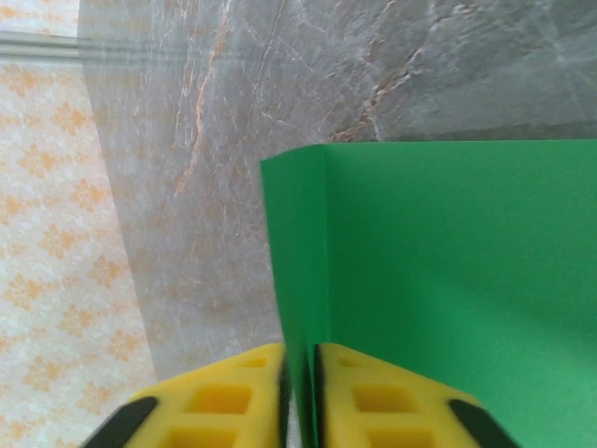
What's the camera-distance offset of pixel (96, 213) beyond pixel (477, 332)?
=> roughly 22.4 inches
How far away from the viewer does pixel (479, 263) sit?
=> roughly 3.8 inches
Of pixel (372, 63) and pixel (242, 389), which one is farther from the camera?
=> pixel (372, 63)
How far into the scene is pixel (90, 401), counting from the camera?
=> roughly 25.1 inches
How far is pixel (242, 389) from pixel (372, 63)?
=> roughly 4.0 inches
